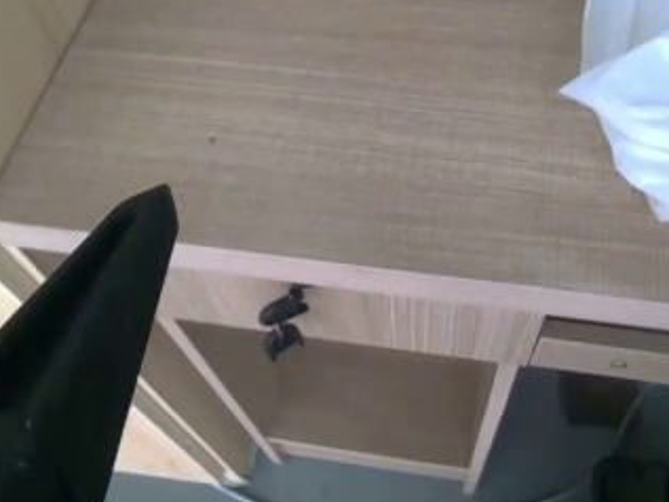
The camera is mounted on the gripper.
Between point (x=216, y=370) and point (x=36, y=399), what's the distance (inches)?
approx 23.2 in
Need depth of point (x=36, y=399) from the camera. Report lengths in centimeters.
Estimated at 8.6 cm.
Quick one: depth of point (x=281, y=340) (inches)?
Estimated at 16.4 in.
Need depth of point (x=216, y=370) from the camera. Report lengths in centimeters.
Maybe 66.2 cm.
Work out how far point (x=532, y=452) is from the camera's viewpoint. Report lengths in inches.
Point (x=532, y=452) sits about 37.3 in away.
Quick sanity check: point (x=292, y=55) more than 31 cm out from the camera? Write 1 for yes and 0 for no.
1
